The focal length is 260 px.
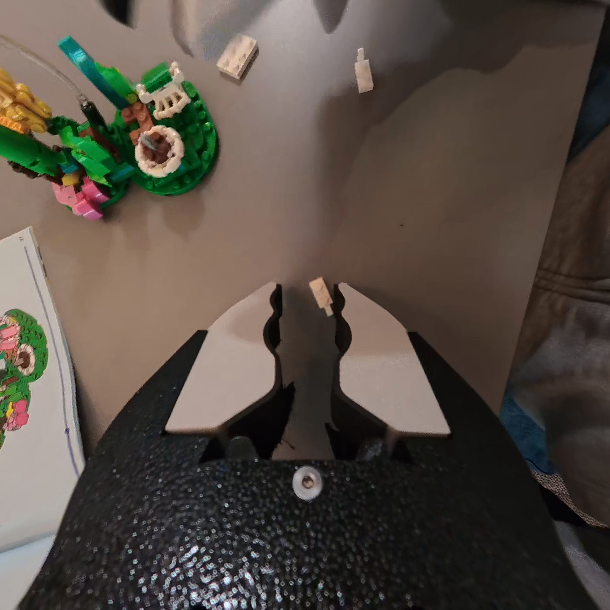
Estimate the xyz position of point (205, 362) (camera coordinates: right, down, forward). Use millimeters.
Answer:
(-31, 18, 80)

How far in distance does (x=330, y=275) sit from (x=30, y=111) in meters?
0.180

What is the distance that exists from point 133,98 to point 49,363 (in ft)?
0.566

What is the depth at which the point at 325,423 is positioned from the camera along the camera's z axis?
0.146 meters

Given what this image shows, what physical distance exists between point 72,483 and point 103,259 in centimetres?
13.6

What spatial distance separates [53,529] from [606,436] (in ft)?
1.046

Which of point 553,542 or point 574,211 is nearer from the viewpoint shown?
point 553,542

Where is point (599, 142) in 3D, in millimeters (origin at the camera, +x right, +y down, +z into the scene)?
(211, -116, 183)

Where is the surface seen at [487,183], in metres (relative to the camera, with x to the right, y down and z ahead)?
(0.101, -0.067, 0.141)

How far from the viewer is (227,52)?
0.160 meters

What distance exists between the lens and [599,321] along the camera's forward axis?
139mm

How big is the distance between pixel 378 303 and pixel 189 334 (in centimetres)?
11.5

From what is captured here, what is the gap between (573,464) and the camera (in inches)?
5.89

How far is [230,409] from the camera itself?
67 mm

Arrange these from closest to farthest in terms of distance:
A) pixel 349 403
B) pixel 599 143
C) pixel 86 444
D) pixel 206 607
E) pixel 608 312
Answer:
pixel 206 607 < pixel 349 403 < pixel 608 312 < pixel 86 444 < pixel 599 143

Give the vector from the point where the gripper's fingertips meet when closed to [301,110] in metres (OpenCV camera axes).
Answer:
(-0.003, -0.110, 0.013)

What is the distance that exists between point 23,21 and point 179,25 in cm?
12.1

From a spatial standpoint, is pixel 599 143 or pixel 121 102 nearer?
pixel 121 102

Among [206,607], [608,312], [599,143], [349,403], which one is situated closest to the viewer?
[206,607]

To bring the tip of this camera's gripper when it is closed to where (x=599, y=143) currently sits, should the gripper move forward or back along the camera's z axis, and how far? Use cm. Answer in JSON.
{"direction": "forward", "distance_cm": 4.0}

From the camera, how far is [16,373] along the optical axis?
16.8 centimetres

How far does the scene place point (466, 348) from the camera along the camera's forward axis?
0.139 meters

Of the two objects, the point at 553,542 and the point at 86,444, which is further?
the point at 86,444

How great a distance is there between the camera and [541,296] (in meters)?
0.189

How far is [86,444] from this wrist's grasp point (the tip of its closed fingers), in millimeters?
171

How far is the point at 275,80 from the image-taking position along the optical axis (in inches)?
6.26

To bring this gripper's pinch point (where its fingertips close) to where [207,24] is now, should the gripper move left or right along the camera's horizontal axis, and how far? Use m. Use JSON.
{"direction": "left", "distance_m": 0.019}
